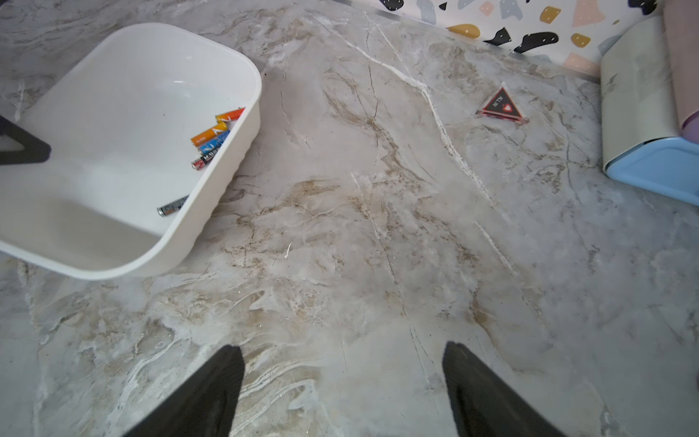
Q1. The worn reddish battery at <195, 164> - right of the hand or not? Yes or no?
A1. No

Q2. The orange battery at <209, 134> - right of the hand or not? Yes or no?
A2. No

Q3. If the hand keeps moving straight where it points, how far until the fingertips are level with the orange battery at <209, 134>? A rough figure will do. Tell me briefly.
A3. Looks like 25 centimeters.

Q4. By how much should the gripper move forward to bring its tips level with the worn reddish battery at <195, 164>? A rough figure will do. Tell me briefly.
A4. Roughly 23 centimeters ahead of the tips.

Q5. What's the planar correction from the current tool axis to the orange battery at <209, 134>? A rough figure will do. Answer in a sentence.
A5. Shift 17 centimeters to the left and 4 centimeters up.

